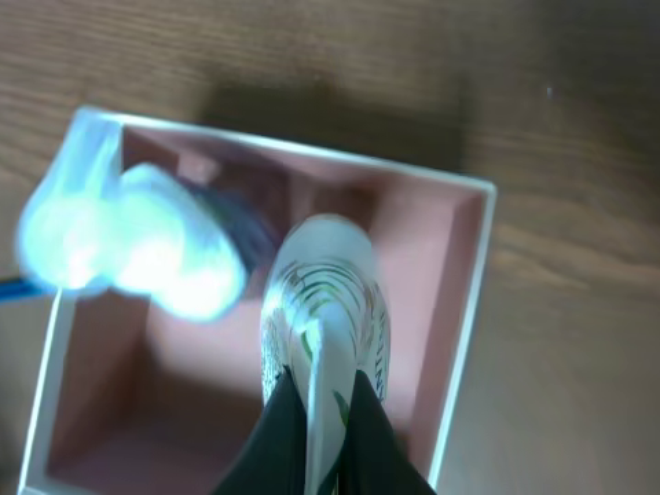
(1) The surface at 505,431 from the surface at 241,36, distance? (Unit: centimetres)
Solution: 30.9
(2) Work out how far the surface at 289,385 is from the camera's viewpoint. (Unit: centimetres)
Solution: 8.4
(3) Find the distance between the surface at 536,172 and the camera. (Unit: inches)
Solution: 11.0
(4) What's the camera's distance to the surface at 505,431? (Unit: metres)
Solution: 0.278
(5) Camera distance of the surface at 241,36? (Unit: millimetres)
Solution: 300
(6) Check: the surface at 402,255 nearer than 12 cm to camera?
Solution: no
